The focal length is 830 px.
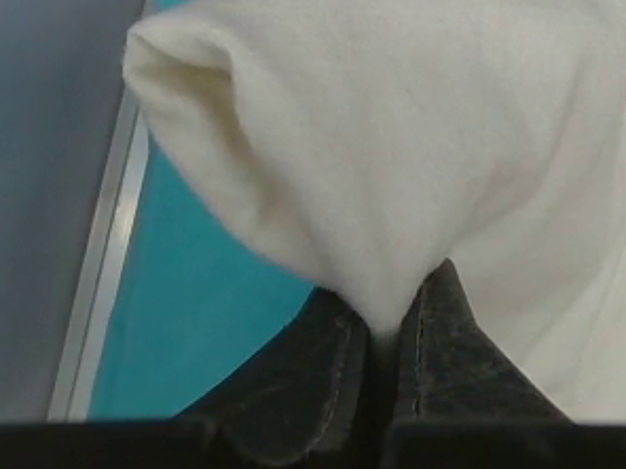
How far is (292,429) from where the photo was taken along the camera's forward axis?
74 mm

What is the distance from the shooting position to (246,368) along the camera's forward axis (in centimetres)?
9.4

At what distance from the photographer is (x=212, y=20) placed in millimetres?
109

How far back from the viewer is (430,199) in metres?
0.12

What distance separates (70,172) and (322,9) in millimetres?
257

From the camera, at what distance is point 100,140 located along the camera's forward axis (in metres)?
0.37

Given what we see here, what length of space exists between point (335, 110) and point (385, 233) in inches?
0.72

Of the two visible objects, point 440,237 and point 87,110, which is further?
point 87,110

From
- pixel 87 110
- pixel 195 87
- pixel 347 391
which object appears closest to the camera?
pixel 347 391

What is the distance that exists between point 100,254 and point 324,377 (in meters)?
0.30

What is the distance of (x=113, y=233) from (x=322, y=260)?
0.27m

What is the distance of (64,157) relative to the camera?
1.138 ft

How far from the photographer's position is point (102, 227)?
37.2 centimetres

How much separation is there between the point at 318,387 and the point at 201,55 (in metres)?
0.05

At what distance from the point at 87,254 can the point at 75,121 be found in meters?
0.06

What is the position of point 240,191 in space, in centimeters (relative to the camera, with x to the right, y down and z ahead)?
(-1.0, -0.6, 11.5)

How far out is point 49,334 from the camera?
0.37 m

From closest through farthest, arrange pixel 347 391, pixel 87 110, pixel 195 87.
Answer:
1. pixel 347 391
2. pixel 195 87
3. pixel 87 110

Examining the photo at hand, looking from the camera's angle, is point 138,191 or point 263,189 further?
point 138,191

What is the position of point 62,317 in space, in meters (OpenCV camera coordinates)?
(-0.105, 0.035, 0.373)

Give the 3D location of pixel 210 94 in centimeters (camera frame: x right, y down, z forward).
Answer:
(-1.3, -1.9, 11.2)

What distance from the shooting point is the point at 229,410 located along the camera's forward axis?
82 millimetres
